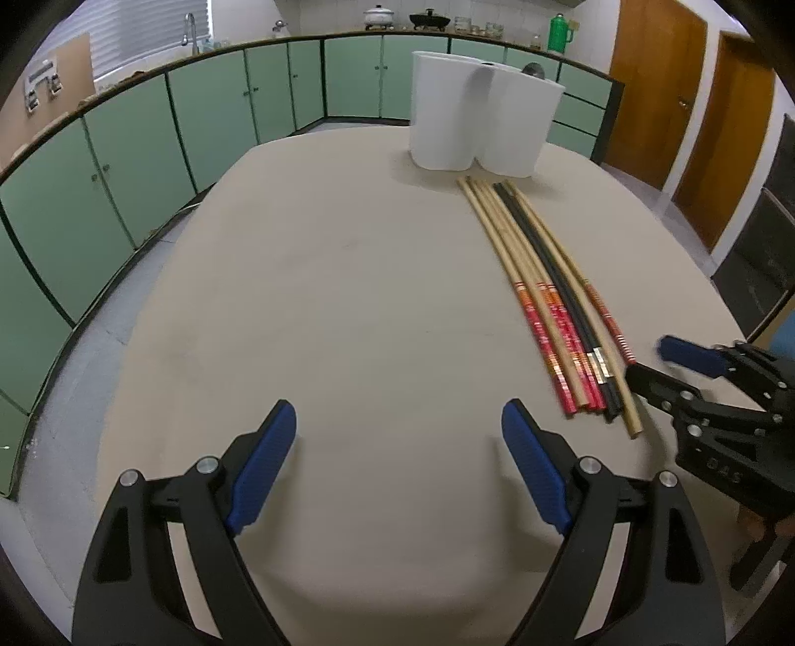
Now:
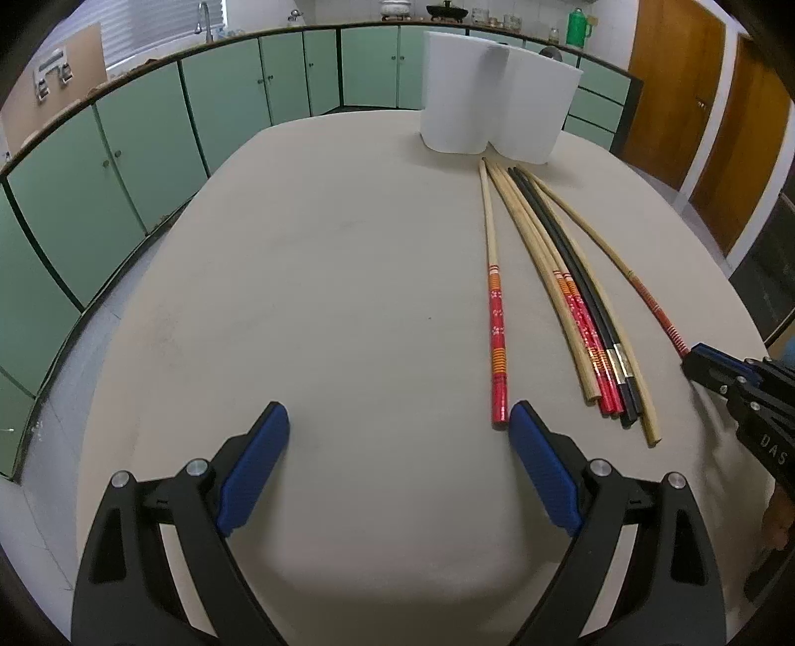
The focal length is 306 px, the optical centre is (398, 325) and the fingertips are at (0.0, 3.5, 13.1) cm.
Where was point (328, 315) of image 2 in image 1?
[332, 330]
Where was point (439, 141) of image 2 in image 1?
[428, 159]
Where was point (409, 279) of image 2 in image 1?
[407, 295]
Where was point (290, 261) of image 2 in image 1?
[296, 279]
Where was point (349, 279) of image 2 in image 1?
[351, 296]
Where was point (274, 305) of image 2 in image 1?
[281, 321]
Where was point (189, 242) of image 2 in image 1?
[192, 261]
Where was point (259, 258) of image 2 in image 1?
[265, 277]
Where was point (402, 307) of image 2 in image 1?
[402, 322]
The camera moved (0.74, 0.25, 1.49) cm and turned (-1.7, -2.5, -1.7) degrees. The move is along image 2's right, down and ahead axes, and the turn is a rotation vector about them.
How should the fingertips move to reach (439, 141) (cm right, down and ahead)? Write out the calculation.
Same point in image 1: (428, 159)
Lens distortion: too large to triangulate
Depth by eye: about 25.6 cm
Right of the camera: about 4.0 cm
Down from the camera: about -17.8 cm
Offset = (right, down, depth) - fingertips = (4.0, -17.8, 25.6) - (0.0, 3.5, 13.1) = (4.0, -21.3, 12.5) cm
If I closed now, would that point be between the fingertips? no
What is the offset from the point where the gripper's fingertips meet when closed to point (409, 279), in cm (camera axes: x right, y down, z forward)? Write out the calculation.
Same point in image 1: (407, 295)
Lens distortion: too large to triangulate
Depth by eye: about 16.0 cm
Right of the camera = (x - centre x) * depth / focal length = (409 - 398) * 16.0 / 306 = 0.6 cm
Down from the camera = (y - centre y) * depth / focal length = (279 - 325) * 16.0 / 306 = -2.4 cm
Offset = (right, down, depth) - fingertips = (0.6, -2.4, 16.0) - (0.0, 3.5, 13.1) = (0.6, -5.9, 2.9) cm
If I closed now, would that point be between the fingertips? no
